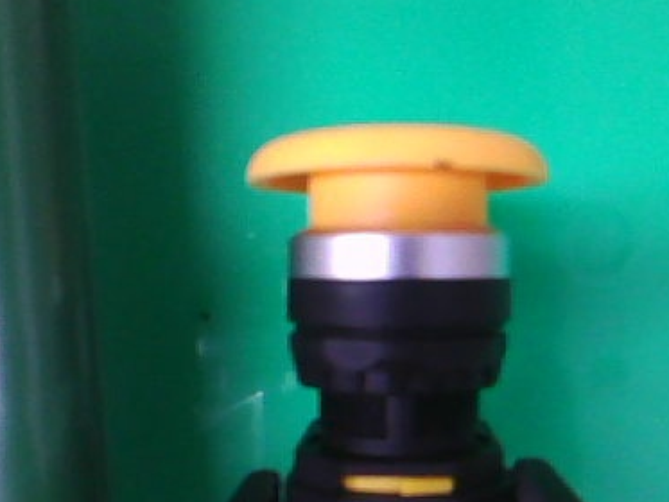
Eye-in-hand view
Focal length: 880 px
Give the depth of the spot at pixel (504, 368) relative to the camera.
16.2 centimetres
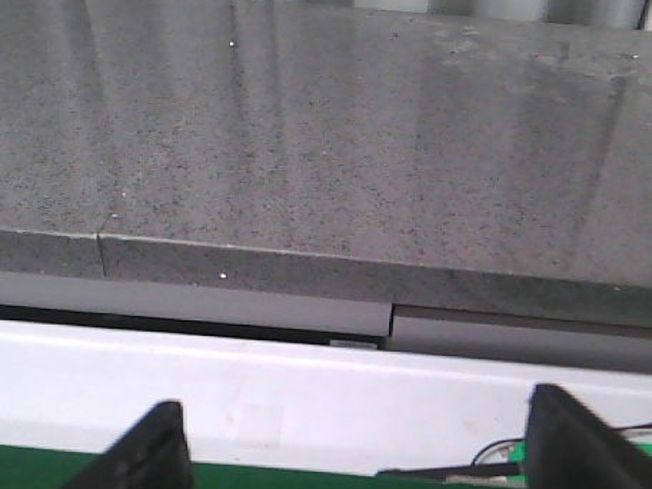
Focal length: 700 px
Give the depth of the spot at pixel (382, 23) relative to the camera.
99.0 centimetres
